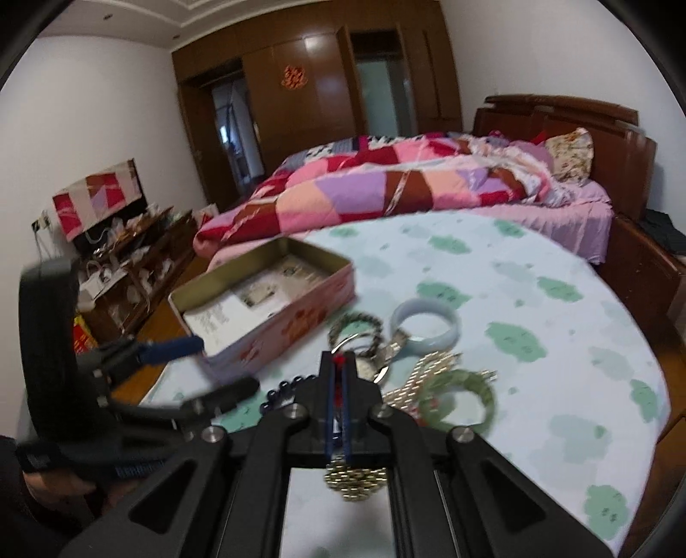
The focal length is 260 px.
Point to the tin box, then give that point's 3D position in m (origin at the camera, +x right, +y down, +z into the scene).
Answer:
[262, 301], at (-0.095, 0.011, 0.336)

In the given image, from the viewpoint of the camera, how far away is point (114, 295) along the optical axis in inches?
47.67

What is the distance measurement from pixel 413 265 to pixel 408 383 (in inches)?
7.61

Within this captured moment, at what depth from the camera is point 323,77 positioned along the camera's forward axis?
7.755ft

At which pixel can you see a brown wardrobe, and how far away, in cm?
(313,86), 243.0 cm

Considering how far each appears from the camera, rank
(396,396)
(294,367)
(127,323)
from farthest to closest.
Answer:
(127,323), (294,367), (396,396)

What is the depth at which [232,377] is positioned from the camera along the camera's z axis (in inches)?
8.95

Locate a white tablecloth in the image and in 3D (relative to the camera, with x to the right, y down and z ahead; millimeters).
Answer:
[536, 301], at (237, 9, 243)

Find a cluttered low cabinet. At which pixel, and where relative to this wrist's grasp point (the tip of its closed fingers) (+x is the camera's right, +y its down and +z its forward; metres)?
[129,266], offset (-1.360, -0.210, 1.212)

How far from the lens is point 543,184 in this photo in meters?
0.783

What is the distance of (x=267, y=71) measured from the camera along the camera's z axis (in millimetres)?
2257

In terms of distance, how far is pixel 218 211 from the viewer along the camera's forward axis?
326.4cm

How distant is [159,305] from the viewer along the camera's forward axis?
1.593 m

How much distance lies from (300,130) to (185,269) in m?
2.133

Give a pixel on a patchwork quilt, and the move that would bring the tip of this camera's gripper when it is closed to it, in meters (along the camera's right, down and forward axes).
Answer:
(407, 185), offset (0.264, -0.426, 0.740)

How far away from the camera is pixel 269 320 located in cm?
23.9

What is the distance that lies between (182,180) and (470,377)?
331.2cm

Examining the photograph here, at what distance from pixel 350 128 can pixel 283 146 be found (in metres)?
0.866

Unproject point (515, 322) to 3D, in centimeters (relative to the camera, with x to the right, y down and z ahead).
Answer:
(19.2, 3.2, 23.0)

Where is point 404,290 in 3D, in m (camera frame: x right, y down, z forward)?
(0.086, -0.003, 0.315)

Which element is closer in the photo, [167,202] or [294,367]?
[294,367]

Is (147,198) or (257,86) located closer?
(147,198)
